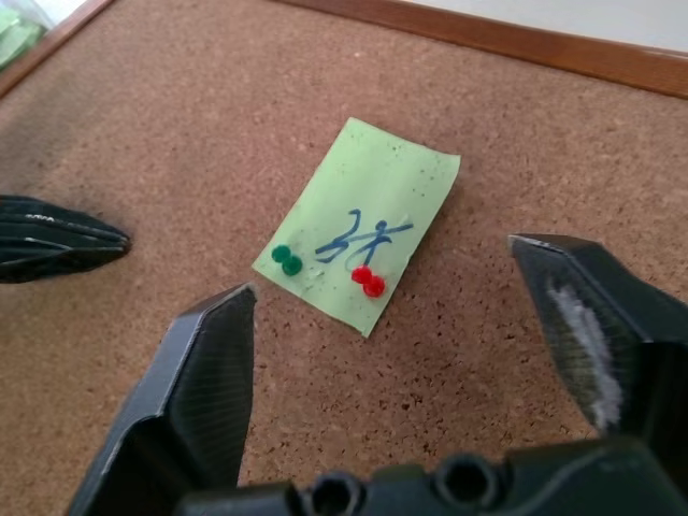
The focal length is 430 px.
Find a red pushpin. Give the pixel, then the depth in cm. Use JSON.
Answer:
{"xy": [366, 277], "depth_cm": 14.0}

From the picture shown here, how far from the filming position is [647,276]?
0.139m

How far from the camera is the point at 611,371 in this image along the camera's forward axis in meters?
0.066

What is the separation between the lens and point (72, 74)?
0.245 meters

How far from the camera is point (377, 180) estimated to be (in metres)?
0.171

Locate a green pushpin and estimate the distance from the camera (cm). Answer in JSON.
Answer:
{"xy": [283, 256], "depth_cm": 15.7}

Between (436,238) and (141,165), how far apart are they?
0.462 feet

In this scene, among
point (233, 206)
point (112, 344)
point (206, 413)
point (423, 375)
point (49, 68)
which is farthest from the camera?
point (49, 68)

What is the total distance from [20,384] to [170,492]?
131 millimetres

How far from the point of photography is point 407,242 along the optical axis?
0.513ft

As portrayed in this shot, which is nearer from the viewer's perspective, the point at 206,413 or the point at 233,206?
the point at 206,413

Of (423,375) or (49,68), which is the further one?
(49,68)

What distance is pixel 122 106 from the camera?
0.726 feet

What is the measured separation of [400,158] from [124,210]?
123mm

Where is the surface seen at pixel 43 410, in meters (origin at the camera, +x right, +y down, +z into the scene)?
(-0.106, 0.055, 0.150)

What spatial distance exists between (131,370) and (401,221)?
0.112 m

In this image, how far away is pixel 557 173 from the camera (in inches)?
6.41

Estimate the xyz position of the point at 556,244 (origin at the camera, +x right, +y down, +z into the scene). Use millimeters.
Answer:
(42, -3, 82)

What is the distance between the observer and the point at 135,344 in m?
0.156
